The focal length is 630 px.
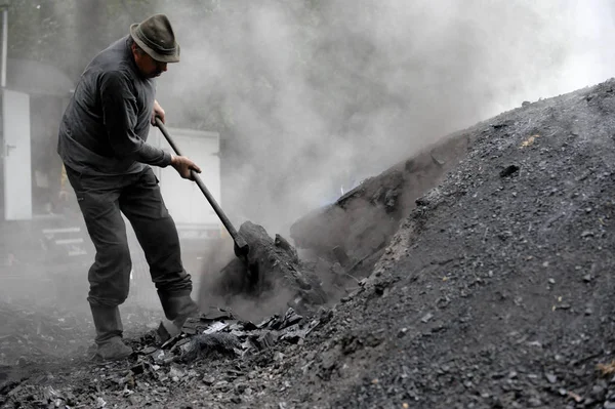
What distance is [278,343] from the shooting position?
11.5 ft

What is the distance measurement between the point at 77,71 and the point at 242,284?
27.0 feet

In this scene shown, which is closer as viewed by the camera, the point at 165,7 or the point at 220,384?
the point at 220,384

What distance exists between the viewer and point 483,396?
2.26 m

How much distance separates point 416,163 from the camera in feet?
16.5

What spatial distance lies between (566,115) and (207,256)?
3371 mm

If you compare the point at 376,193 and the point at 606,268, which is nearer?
the point at 606,268

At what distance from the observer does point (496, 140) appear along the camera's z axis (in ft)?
13.1

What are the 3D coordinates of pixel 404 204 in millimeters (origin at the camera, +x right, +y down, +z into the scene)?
(750, 0, 4895)

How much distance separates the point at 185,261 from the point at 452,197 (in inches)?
294

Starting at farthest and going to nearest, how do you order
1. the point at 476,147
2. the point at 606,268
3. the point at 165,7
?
the point at 165,7 > the point at 476,147 > the point at 606,268

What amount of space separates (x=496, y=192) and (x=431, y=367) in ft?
4.12

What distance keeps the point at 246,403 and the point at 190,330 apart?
115 centimetres

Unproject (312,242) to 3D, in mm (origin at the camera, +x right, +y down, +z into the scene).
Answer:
(41, 340, 5668)

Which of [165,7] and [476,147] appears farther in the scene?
[165,7]

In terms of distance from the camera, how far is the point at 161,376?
11.1ft

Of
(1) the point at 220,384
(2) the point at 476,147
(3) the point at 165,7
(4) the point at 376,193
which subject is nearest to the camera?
(1) the point at 220,384

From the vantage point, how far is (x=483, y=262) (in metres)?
2.87

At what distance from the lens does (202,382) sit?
322 centimetres

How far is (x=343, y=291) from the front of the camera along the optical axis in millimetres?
4555

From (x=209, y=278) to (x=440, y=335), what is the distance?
3.27 m

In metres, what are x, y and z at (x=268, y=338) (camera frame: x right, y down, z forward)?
(-0.22, 0.76, 3.57)

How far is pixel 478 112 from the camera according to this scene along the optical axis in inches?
341
